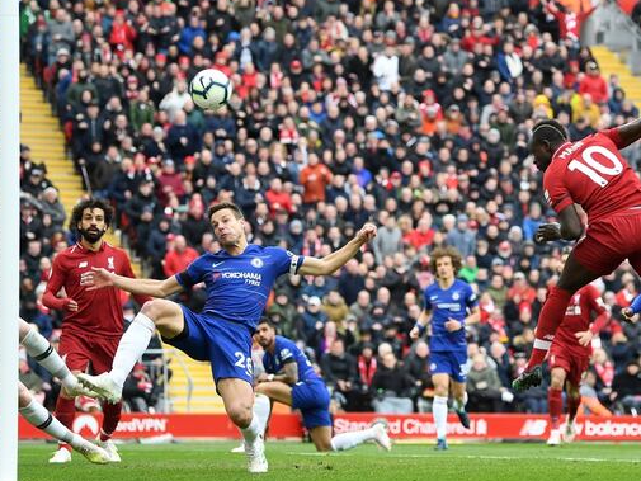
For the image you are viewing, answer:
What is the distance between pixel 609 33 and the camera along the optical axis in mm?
39036

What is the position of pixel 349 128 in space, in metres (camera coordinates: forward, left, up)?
(30.20, -0.53, 2.04)

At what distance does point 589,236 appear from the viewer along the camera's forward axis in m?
13.1

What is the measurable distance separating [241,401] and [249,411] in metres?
0.10

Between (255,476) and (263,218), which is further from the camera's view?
(263,218)

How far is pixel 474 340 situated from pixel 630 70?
44.5ft

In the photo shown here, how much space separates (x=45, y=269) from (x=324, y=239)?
5218 mm

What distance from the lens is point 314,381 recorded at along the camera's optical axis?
17911 mm

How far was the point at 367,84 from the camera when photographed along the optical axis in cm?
3192

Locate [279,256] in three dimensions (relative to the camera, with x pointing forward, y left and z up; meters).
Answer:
(13.74, 0.34, -0.14)

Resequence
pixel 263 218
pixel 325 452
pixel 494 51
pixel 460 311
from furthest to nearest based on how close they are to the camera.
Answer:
pixel 494 51 → pixel 263 218 → pixel 460 311 → pixel 325 452

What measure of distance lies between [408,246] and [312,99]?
12.6 feet

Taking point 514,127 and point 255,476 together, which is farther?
point 514,127

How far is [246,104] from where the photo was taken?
29.9 meters

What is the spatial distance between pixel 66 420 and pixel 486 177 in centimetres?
1573

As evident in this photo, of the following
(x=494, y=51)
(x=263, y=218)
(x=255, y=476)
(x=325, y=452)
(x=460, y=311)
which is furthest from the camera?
(x=494, y=51)

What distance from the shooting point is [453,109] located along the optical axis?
104 ft

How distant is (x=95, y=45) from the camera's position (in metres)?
29.8

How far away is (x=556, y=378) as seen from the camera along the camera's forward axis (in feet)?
69.8

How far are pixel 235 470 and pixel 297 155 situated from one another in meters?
15.7

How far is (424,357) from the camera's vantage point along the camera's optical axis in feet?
85.6

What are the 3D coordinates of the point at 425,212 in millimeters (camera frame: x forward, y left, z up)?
(28760, -1837, 487)

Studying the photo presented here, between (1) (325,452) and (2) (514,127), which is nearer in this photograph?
(1) (325,452)
